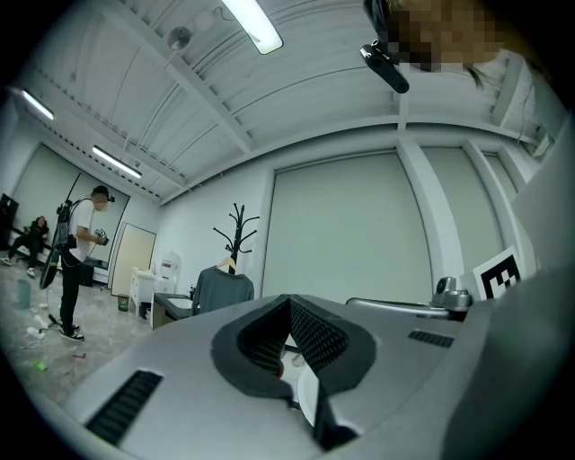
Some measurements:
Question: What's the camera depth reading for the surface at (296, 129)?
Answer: roughly 4.9 ft

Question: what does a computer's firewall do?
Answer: blocks unwanted network traffic

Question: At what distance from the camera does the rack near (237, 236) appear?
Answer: roughly 3.6 ft

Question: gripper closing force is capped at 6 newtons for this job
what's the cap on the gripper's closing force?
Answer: 6 newtons

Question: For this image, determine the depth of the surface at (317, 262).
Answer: roughly 4.1 ft

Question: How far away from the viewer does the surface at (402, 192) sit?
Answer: roughly 3.6 ft

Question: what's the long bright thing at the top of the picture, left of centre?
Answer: a ceiling light

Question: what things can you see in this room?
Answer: there's a black coat rack, a shirt on a hanger, ceiling lights, a person standing on the left, someone sitting behind them, and a black and white marker on the right.

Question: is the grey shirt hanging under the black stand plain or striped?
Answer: plain

